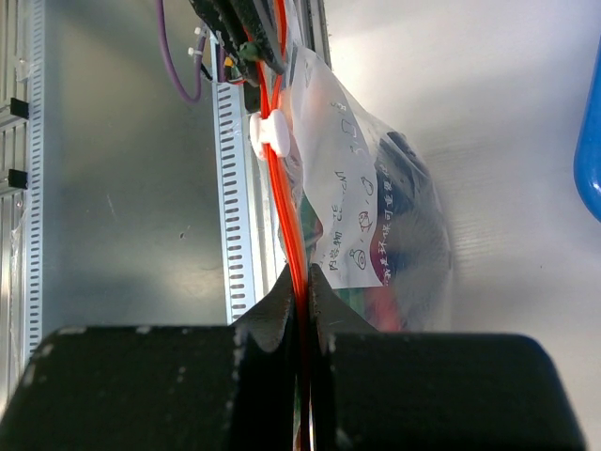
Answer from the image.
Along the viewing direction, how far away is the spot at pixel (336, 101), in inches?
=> 7.8 inches
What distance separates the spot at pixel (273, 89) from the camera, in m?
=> 0.138 meters
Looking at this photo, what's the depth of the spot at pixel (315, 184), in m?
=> 0.167 meters
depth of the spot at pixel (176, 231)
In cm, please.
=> 46.5 centimeters
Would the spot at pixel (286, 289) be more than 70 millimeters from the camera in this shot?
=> yes
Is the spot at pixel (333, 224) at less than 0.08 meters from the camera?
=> no
